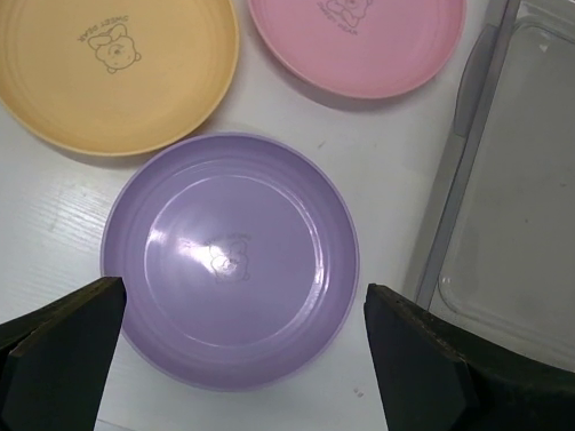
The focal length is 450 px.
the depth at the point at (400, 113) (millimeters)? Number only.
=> 414
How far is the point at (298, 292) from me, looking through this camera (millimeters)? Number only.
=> 369
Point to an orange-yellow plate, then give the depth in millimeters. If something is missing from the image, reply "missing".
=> (105, 54), 365 mm
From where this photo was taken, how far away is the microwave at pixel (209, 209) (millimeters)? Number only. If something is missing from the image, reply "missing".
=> missing
